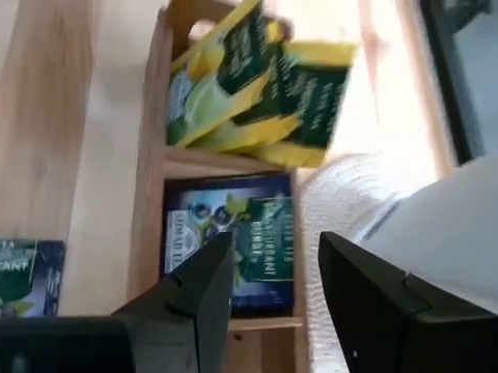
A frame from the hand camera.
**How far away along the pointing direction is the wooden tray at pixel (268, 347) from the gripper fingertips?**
44 mm

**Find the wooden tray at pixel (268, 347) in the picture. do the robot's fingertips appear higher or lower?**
higher

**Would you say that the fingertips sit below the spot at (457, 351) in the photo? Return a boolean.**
false

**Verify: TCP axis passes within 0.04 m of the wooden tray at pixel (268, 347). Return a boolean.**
false

